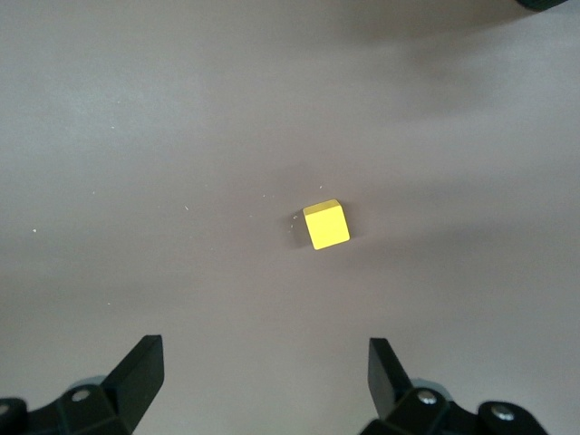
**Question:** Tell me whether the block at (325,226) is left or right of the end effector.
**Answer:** right

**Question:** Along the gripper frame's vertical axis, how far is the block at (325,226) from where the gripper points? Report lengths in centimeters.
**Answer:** 1.6 up

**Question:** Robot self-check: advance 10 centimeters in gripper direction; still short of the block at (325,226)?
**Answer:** Yes

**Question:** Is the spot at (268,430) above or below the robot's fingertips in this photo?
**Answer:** Below

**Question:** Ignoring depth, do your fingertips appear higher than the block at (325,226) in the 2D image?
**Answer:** No

